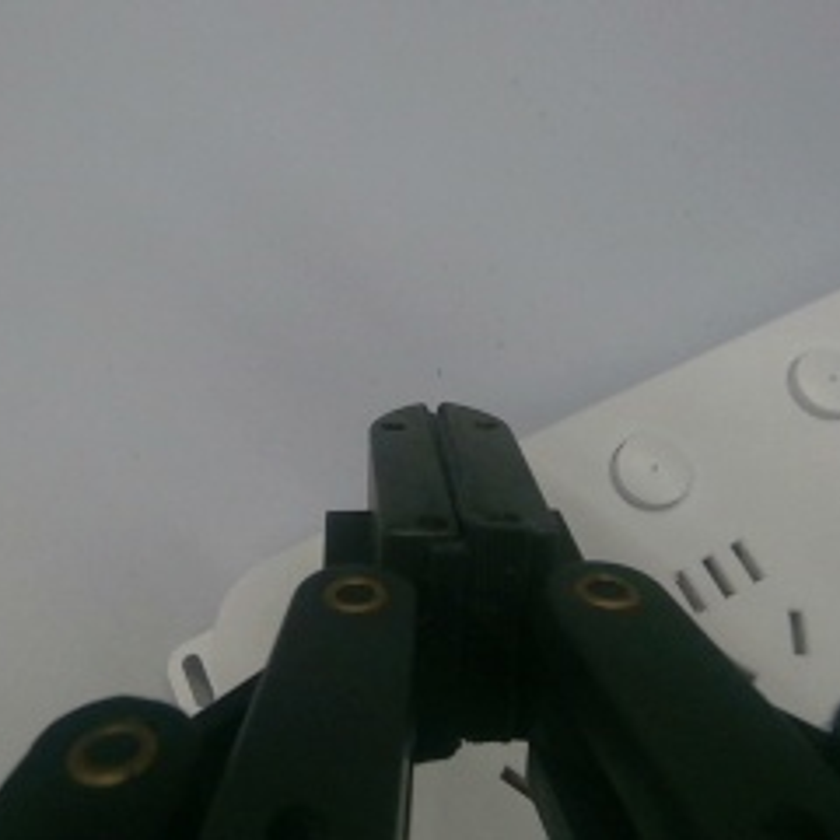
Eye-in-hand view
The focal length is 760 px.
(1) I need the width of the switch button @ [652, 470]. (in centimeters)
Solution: 1.5 cm.
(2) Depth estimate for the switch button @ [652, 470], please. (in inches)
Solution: 5.6 in.
